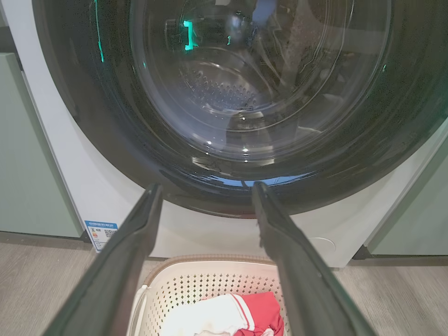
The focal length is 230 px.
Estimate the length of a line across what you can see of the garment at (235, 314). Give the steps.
Actual span: about 21.6 cm
Endpoints: (169, 314), (279, 314)
Apparent span = 279 - 169 = 110 px
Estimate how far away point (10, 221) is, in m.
0.494
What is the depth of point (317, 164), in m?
0.332
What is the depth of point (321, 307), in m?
0.058
